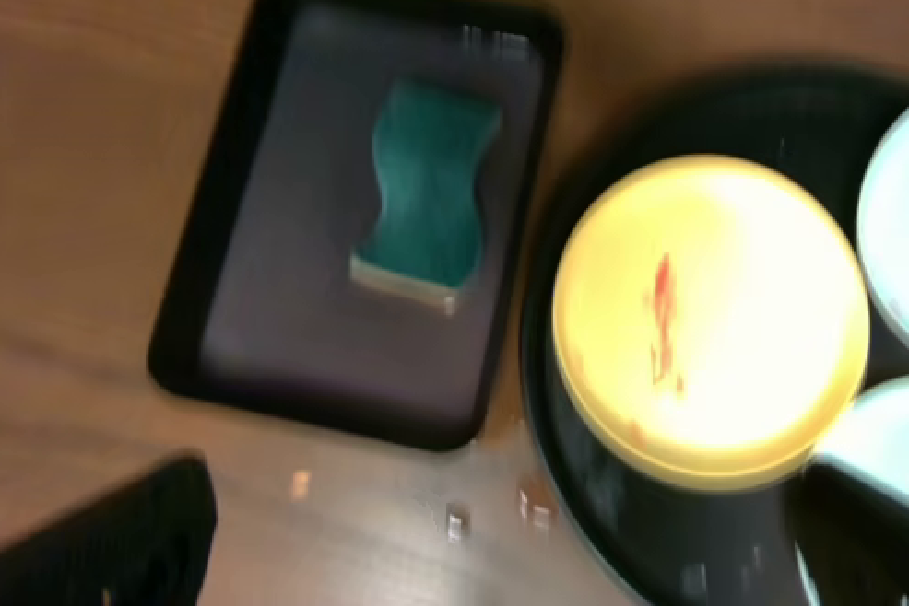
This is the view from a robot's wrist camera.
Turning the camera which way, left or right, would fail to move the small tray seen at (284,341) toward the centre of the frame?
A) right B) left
A)
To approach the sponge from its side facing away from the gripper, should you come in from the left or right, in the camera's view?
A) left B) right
A)
